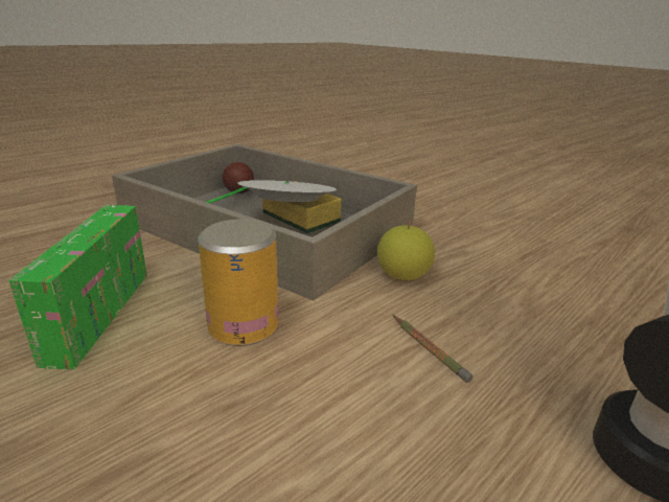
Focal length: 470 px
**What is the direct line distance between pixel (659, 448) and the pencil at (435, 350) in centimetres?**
18.9 cm.

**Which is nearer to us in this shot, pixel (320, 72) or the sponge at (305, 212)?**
The sponge at (305, 212).

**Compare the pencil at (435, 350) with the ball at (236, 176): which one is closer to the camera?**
The pencil.

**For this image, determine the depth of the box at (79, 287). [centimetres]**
43.4 cm.

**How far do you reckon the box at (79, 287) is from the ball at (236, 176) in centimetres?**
42.4 cm.

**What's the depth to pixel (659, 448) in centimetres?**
32.9 cm.

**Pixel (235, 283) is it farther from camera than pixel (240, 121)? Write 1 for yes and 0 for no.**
0

